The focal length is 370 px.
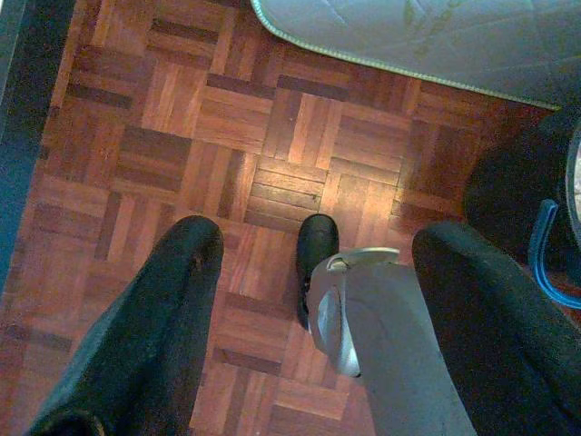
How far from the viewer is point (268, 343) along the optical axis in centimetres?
65.3

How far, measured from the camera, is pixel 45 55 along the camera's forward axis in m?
0.626

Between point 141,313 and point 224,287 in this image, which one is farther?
point 224,287

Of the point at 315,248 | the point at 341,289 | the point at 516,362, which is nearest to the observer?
the point at 516,362

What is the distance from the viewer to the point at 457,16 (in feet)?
1.498

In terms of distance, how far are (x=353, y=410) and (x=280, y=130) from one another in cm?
51.1

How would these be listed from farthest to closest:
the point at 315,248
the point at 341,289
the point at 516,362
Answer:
the point at 315,248 → the point at 341,289 → the point at 516,362

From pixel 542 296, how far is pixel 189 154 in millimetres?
642

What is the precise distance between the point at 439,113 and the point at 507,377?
659 mm

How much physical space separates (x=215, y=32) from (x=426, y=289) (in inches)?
26.52

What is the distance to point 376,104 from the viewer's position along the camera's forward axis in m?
0.648

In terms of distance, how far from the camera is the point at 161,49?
65.3 cm

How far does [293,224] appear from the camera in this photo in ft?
2.132

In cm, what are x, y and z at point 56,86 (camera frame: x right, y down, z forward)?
(-42.1, -23.7, 65.9)

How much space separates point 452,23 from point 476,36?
1.67 inches

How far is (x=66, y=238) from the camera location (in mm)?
661

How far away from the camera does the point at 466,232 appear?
0.091m

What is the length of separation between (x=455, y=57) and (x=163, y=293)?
60.8 centimetres

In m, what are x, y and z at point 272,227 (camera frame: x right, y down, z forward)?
(-0.033, 0.016, 0.651)

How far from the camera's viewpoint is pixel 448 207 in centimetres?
64.4

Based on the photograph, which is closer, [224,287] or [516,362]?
[516,362]

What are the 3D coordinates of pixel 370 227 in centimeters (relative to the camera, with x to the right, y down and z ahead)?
(13.9, 1.6, 64.7)

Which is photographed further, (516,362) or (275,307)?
(275,307)
